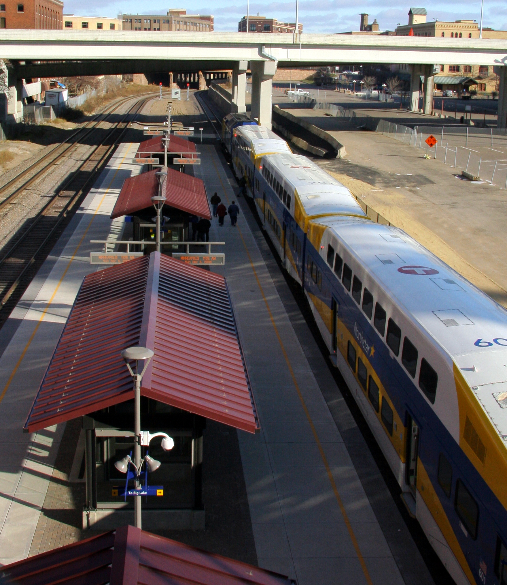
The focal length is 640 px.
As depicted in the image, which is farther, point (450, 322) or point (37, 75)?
point (37, 75)

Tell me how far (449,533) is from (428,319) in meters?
3.08

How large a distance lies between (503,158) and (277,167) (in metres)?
30.9

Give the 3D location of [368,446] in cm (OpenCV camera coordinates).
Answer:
(225, 304, 1269)

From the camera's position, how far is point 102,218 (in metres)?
28.4

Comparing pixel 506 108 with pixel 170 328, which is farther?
pixel 506 108

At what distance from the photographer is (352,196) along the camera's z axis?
20.6 meters

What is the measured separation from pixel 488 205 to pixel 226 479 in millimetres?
27763

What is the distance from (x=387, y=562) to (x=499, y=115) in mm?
64703

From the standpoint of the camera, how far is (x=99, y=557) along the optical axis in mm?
5648

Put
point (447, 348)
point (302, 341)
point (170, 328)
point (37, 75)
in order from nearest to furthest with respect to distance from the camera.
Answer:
point (447, 348), point (170, 328), point (302, 341), point (37, 75)

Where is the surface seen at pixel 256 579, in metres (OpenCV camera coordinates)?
(0.03, 2.66, 5.96)

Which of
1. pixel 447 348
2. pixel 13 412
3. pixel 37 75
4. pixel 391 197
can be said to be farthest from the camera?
pixel 37 75

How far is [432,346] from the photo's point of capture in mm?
9195

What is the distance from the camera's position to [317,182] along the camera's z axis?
2134 cm

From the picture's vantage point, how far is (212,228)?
28.1 meters

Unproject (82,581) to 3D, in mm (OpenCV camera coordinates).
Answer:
(-1433, 2419, 5410)

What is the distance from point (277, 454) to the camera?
12.2m

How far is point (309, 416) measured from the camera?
1359 centimetres

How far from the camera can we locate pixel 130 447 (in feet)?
32.7

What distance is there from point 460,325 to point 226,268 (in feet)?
46.3

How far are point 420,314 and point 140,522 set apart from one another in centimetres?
517
